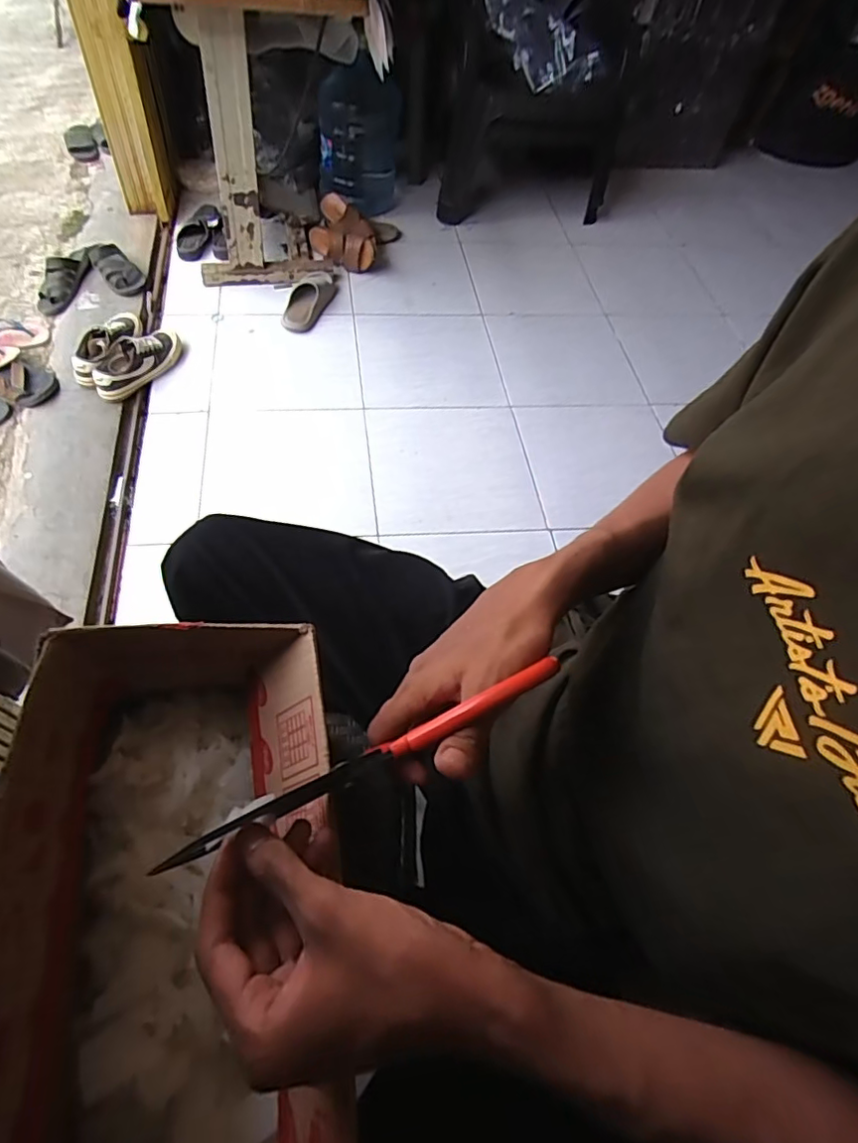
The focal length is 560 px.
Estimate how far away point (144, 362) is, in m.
1.392
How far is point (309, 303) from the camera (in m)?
1.606
